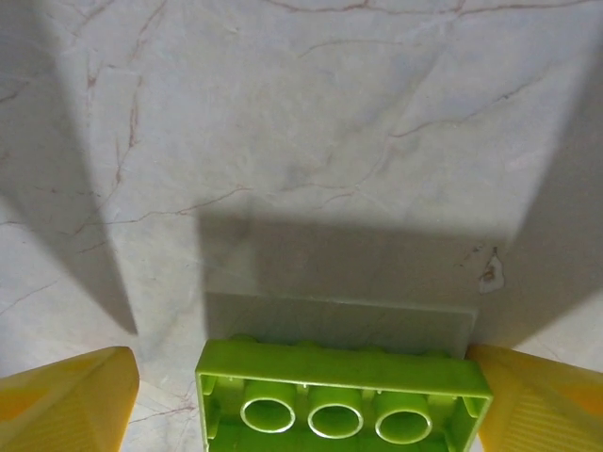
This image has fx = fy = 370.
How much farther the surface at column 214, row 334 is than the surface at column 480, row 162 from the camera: 2.4 centimeters.
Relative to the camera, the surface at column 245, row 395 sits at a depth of 8.7 centimeters.
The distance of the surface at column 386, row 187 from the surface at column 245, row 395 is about 5.8 centimeters.
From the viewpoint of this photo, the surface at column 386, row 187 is 7.2 centimeters away.
